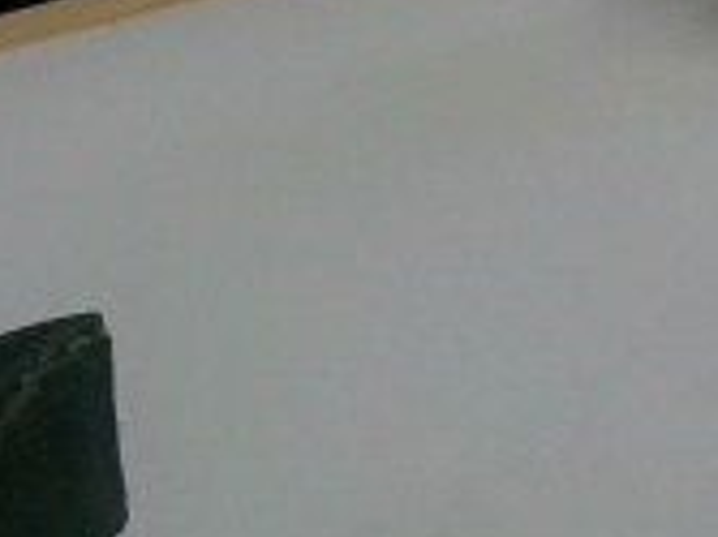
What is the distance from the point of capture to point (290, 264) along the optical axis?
249mm

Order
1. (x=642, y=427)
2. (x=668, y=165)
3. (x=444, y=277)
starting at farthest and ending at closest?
(x=668, y=165)
(x=444, y=277)
(x=642, y=427)

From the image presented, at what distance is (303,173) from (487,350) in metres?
0.096

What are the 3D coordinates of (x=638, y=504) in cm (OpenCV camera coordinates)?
(5.3, 4.5, 17.1)

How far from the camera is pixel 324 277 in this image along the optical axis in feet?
0.795

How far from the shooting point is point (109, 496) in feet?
0.298

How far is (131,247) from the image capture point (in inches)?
10.47

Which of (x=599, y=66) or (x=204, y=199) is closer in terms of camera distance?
(x=204, y=199)

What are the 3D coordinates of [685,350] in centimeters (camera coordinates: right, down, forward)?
(7.3, 1.8, 20.1)

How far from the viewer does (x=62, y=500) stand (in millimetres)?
83

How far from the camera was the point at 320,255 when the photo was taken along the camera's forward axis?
0.818 ft

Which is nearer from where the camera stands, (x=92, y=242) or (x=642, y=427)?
(x=642, y=427)

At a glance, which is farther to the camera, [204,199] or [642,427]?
[204,199]

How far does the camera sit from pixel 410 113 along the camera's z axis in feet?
0.991

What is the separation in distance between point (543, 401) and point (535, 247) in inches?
2.14

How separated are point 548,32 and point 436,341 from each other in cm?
16.4

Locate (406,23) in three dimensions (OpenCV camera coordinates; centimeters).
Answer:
(1.9, -9.1, 35.5)

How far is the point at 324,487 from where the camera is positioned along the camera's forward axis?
0.618 ft

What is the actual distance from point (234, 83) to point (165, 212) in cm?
7.8

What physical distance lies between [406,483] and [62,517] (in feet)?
0.363

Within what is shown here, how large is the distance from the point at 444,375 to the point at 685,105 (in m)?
0.133

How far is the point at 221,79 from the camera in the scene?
1.113ft

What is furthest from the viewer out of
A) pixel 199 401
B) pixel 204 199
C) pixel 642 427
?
pixel 204 199
